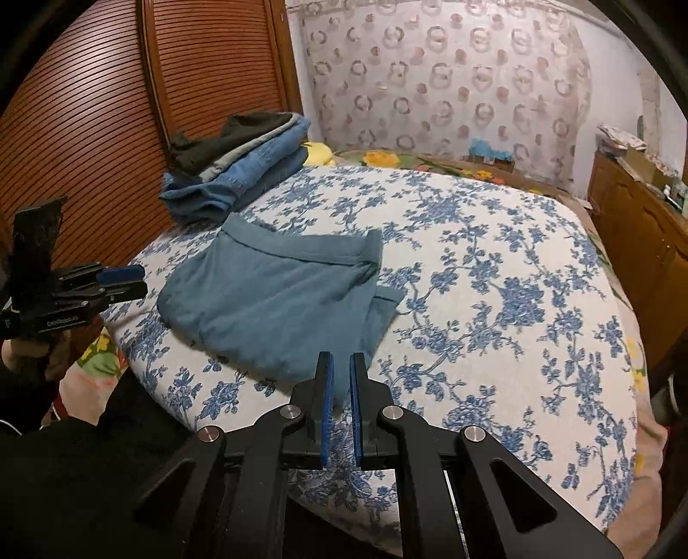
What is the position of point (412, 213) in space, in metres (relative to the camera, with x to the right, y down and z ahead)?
(0.092, -0.110, 0.337)

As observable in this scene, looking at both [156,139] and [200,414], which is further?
[156,139]

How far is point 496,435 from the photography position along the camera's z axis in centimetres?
13.9

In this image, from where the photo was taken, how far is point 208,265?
273 millimetres

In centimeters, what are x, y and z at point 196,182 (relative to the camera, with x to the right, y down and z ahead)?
(-23.7, -18.3, 35.7)

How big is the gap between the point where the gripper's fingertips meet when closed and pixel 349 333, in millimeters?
68

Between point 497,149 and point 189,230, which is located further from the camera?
point 497,149

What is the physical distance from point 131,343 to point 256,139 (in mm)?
381

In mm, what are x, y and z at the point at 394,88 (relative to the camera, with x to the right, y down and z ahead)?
(403, -1619, 1603)

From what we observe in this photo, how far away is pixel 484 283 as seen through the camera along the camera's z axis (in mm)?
234

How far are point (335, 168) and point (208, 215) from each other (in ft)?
0.872

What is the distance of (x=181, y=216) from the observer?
40.0cm

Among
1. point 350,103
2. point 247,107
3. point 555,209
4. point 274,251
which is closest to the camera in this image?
point 274,251

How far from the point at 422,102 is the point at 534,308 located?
2096 mm

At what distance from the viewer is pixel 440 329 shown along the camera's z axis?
0.206m

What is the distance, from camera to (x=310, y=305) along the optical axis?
0.718ft

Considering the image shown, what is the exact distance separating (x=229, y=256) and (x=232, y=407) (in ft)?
0.560

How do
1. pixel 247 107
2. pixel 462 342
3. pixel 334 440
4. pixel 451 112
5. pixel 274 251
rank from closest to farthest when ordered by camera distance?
pixel 334 440 → pixel 462 342 → pixel 274 251 → pixel 247 107 → pixel 451 112

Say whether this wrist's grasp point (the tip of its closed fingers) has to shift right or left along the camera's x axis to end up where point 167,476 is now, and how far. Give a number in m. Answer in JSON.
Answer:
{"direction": "left", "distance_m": 0.046}

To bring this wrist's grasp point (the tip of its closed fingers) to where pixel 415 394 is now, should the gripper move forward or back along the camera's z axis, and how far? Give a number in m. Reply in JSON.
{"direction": "forward", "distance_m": 0.042}

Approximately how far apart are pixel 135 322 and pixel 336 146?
7.930 ft

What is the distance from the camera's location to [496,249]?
267mm

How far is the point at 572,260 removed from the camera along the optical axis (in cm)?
23.9

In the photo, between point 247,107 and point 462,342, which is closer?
point 462,342

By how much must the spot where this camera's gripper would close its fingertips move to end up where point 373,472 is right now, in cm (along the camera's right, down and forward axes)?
(1.7, 7.0, 0.7)

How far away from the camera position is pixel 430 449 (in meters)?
0.061

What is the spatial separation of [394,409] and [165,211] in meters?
1.082
